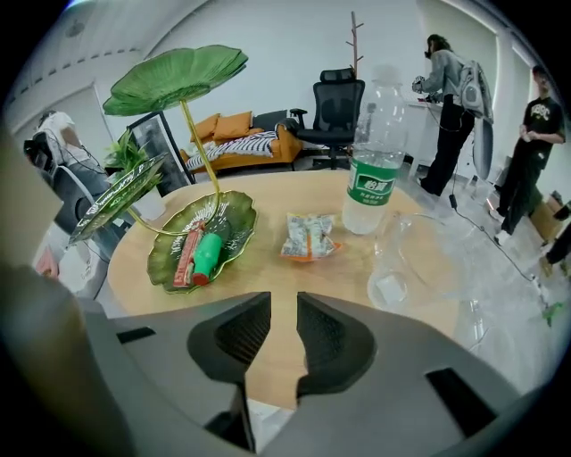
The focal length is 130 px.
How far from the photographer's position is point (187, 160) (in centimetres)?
166.8

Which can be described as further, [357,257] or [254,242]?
[254,242]

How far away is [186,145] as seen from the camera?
5.501ft

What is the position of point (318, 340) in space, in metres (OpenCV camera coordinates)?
(0.022, 0.075, 0.073)

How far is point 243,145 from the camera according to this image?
132.1 cm

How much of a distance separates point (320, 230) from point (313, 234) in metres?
0.012

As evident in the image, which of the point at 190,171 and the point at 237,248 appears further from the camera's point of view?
the point at 190,171

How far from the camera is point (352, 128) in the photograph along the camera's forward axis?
3.510ft

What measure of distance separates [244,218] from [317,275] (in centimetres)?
16.9

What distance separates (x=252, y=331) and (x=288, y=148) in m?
1.413

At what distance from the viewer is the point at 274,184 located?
0.383 meters

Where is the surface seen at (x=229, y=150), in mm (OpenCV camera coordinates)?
(-623, -886, 1362)

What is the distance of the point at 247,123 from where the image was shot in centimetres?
150.8

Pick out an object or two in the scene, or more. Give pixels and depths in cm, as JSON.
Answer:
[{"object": "crinkled white-and-orange snack packet", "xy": [309, 236], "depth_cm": 18.4}, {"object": "green leaf-shaped dish", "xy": [237, 213], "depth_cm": 28.1}, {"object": "round wooden counter", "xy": [268, 269], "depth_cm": 20.1}]

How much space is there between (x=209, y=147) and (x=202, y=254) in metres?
2.172

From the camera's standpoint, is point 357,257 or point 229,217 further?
point 229,217

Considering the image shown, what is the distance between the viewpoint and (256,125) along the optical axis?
5.131 ft

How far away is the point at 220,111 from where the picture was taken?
153.1cm
